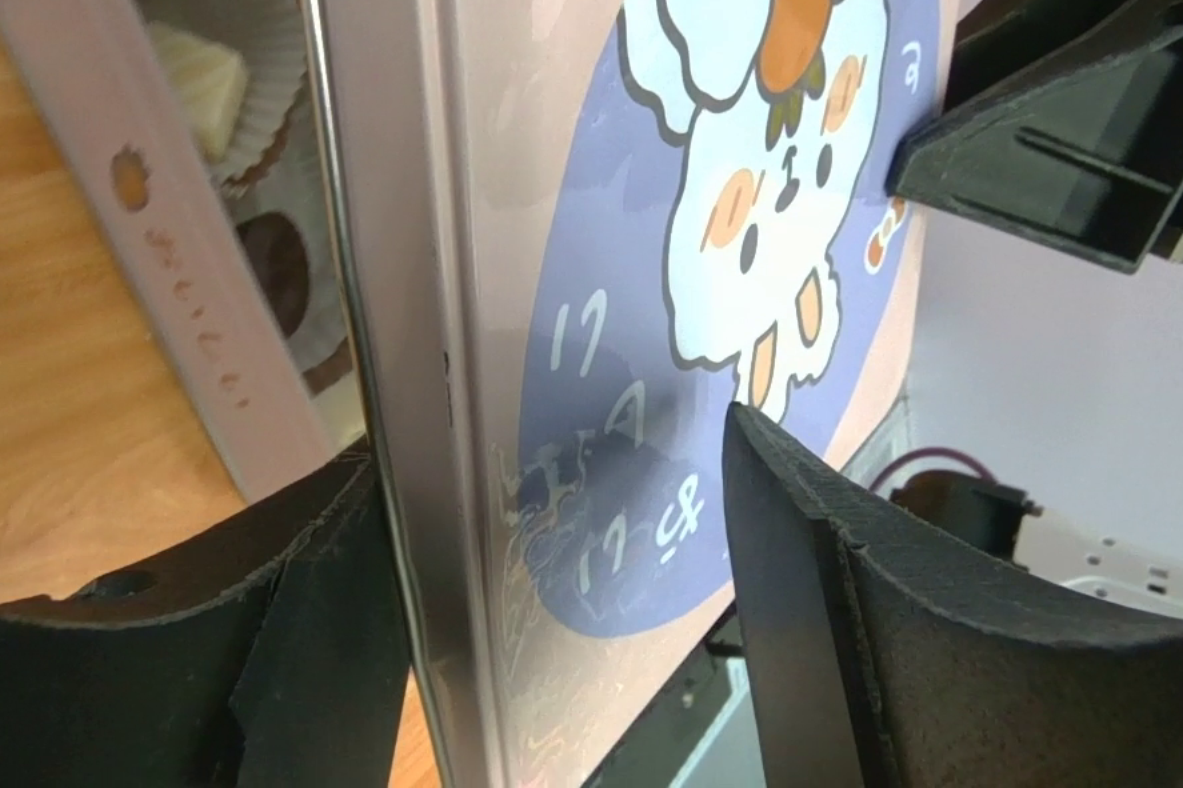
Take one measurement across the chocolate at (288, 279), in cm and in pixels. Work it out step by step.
True span ≈ 3.1 cm
Endpoints: (260, 216), (305, 317)
Span in pixels = √((305 - 260)² + (317 - 216)²) = 111 px
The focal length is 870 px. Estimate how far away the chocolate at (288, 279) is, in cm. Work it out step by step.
Distance from the camera = focal length · true span / span in pixels = 870 · 3.1 / 111 = 24.3 cm
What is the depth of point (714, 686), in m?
0.510
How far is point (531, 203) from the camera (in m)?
0.104
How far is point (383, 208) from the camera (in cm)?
9.4
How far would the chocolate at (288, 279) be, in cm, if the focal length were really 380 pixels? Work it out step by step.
Distance from the camera = focal length · true span / span in pixels = 380 · 3.1 / 111 = 10.6 cm
